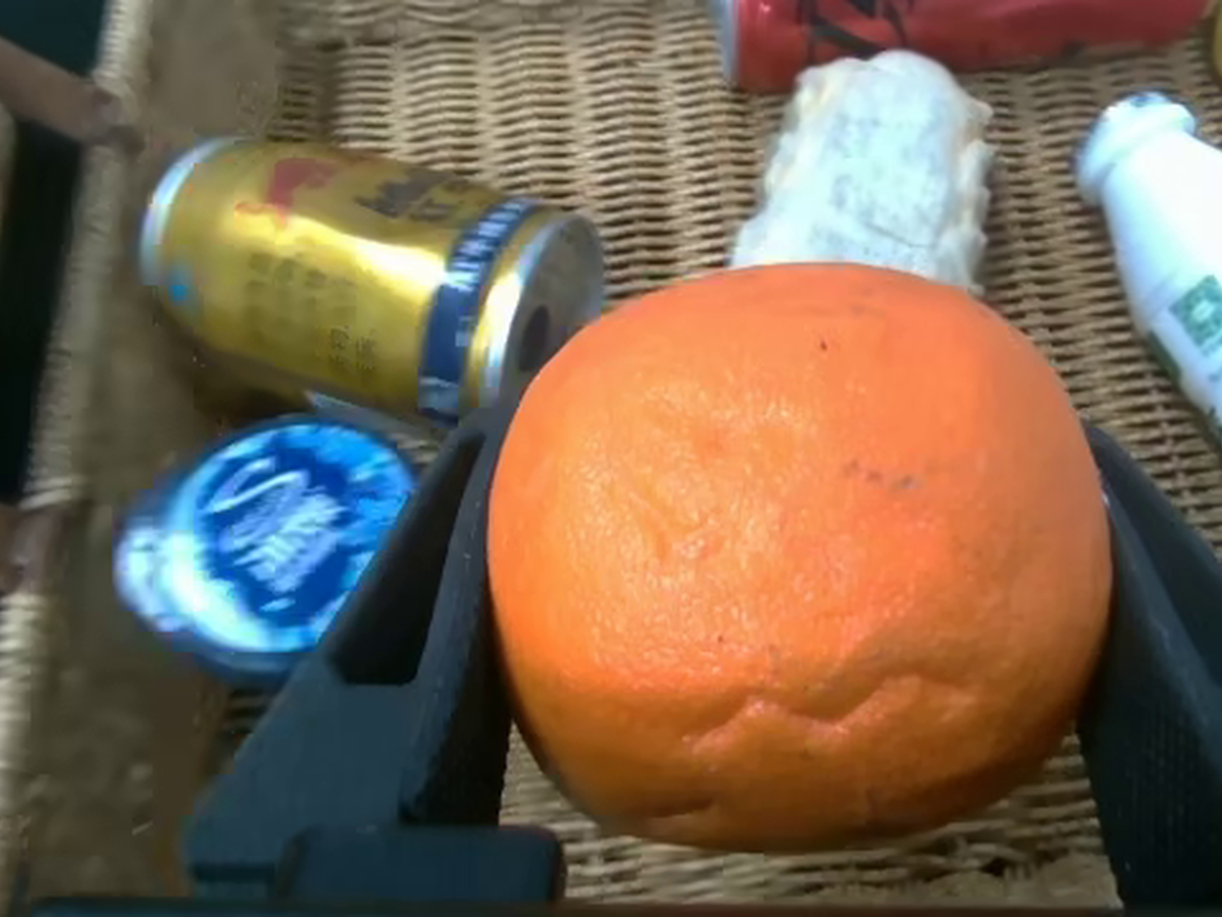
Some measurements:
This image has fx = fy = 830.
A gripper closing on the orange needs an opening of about 6.0 cm.
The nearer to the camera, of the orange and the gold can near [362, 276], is the orange.
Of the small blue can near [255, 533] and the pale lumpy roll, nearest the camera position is the small blue can.
